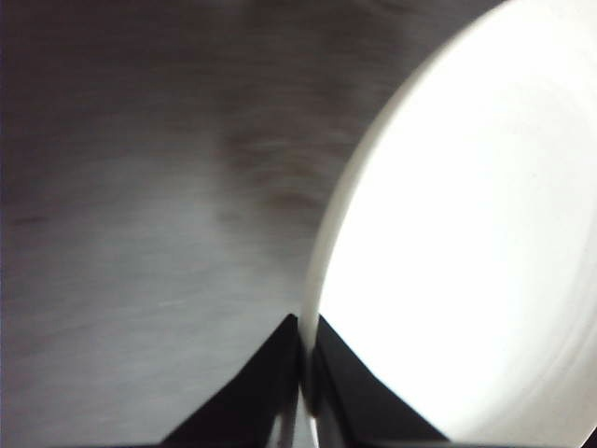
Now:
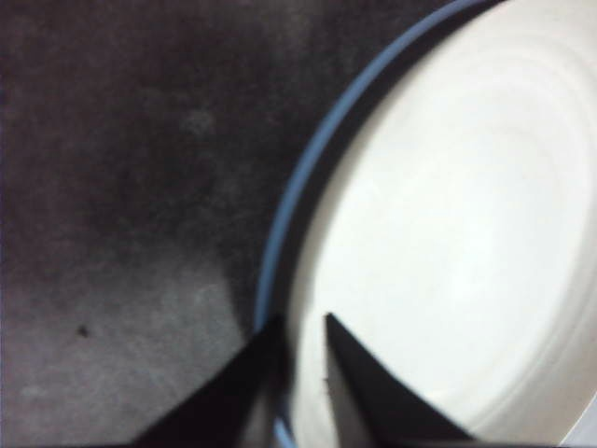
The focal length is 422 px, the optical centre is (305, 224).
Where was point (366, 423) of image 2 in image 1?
on the gripper
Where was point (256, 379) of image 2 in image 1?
on the gripper
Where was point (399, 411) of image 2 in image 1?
on the gripper
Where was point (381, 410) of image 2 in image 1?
on the gripper
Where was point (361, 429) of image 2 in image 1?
on the gripper
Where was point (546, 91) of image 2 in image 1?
out of view
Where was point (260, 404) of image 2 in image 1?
on the gripper
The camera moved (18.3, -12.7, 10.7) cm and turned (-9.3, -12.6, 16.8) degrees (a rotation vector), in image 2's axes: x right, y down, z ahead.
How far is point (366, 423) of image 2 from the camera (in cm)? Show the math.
Same point in image 1: it moves with the camera, so can't triangulate
Estimated depth ≈ 7.2 cm
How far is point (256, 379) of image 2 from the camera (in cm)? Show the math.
Same point in image 1: it moves with the camera, so can't triangulate
Estimated depth ≈ 8.6 cm
